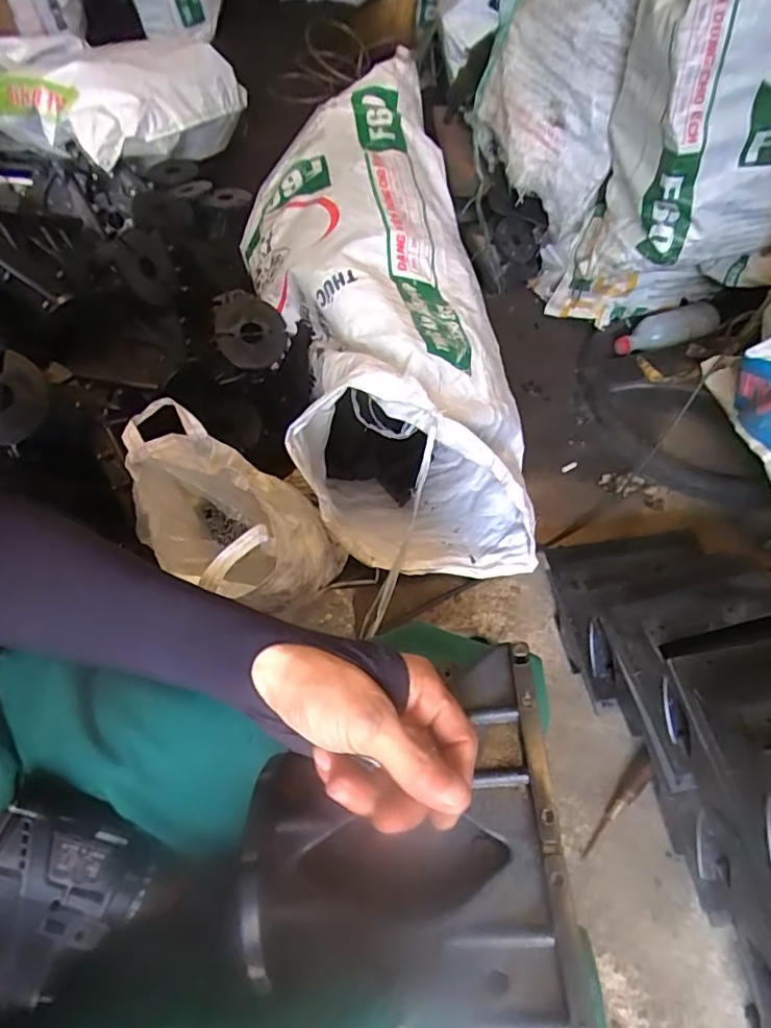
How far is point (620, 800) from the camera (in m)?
0.72
